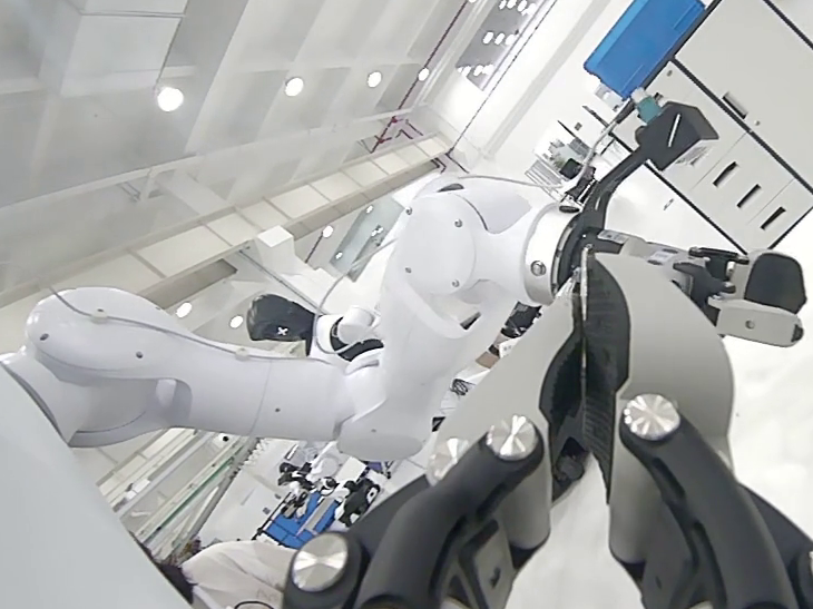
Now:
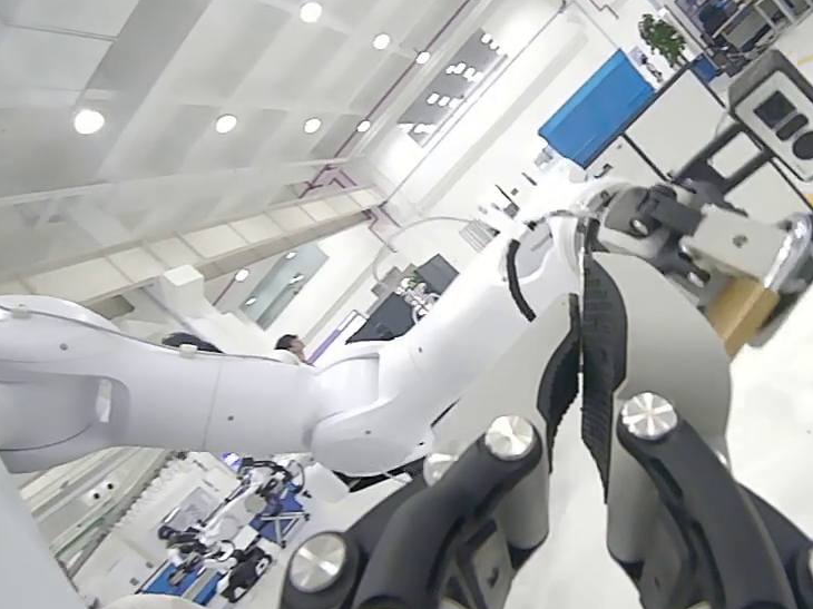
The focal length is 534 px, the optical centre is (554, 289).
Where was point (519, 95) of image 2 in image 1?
[574, 23]
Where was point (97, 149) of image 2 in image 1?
[182, 124]
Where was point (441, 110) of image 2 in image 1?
[498, 49]
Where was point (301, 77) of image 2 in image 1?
[357, 31]
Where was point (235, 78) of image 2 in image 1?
[295, 40]
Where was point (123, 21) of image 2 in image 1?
out of view
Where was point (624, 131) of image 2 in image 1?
[673, 56]
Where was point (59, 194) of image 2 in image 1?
[152, 171]
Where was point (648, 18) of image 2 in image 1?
out of view
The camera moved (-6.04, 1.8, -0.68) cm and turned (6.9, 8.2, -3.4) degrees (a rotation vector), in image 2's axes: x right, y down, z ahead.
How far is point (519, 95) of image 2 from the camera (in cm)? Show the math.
Same point in image 1: (574, 23)
Lens distortion: small
Without the rotation = (574, 23) rotated by (-6.9, -8.2, 3.4) degrees = (511, 98)
Parallax in x = 511 − 519 = -8 px, too small to triangulate
Estimated depth ≈ 627.2 cm
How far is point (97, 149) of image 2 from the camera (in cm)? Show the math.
Same point in image 1: (182, 124)
Lens distortion: too large to triangulate
Estimated depth ≈ 397.8 cm
